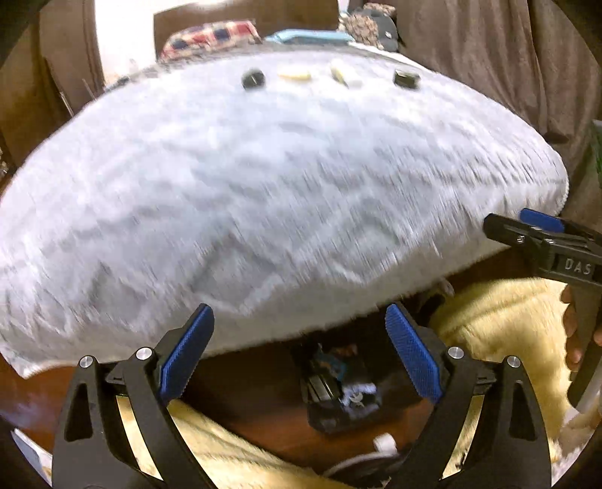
How far from the camera would you say pixel column 158, row 119 is, in m? Return JSON.
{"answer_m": 0.210}
Guess how far pixel column 377, row 107 is from the lens. (in m) Return JSON.
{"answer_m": 0.224}
Let me know the depth of pixel column 319, row 254. (in m) Return JSON.
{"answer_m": 0.160}
If you measured straight from pixel column 319, row 254 to pixel column 490, row 167 with a ruler, what would you get, in m? Return JSON.
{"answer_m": 0.235}
